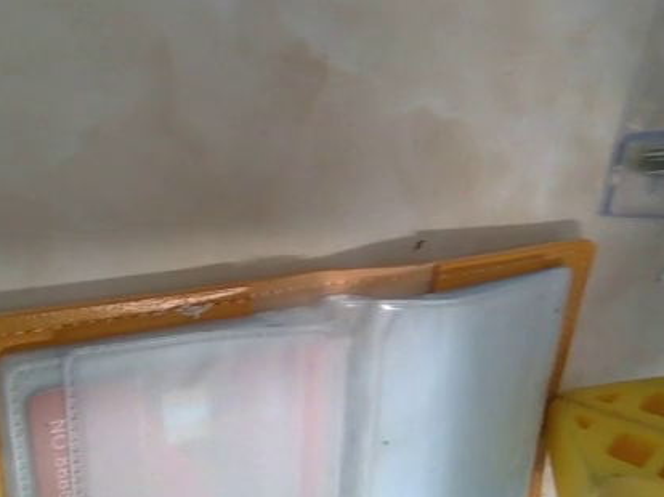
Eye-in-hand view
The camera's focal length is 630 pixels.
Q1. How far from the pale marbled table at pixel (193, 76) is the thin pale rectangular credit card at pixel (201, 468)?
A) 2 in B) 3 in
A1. B)

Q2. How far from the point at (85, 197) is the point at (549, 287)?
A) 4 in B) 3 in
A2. A)

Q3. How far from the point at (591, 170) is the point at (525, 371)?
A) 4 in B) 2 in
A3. B)

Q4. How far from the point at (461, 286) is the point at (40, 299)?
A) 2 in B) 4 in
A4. B)

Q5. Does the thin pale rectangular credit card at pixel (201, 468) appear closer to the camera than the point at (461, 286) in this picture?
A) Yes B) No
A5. A)

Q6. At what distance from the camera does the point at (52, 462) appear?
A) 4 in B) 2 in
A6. A)

